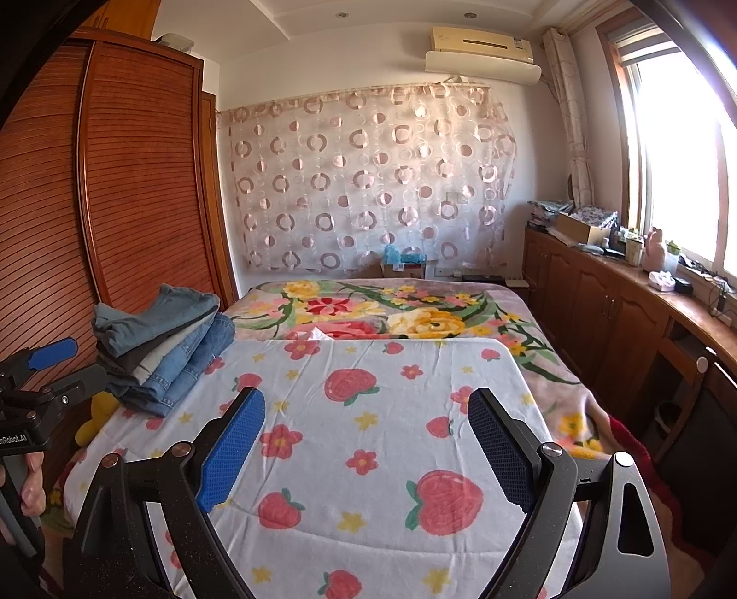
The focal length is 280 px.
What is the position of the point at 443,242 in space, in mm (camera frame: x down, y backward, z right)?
(-592, -2070, 594)

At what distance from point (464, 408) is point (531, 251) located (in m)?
1.966

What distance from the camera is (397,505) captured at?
0.881 ft

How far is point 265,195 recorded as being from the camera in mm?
2049

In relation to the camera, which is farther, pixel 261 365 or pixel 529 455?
pixel 261 365

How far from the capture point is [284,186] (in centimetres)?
200.8

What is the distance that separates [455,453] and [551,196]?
2.269 meters

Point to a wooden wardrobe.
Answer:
(115, 184)

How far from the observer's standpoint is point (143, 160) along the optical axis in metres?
0.766

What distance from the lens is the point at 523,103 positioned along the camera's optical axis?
148.6 cm

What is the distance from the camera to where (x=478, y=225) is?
197.4 cm

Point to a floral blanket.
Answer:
[392, 314]

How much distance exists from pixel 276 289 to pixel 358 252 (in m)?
0.879

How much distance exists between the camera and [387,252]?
2.126 metres

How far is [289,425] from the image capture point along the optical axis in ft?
1.261

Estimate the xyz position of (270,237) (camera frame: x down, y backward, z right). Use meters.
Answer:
(-0.676, -2.207, -0.739)

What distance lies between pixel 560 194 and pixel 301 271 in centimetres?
217.1

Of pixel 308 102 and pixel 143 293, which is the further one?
pixel 308 102

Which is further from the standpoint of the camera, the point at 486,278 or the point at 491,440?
the point at 486,278
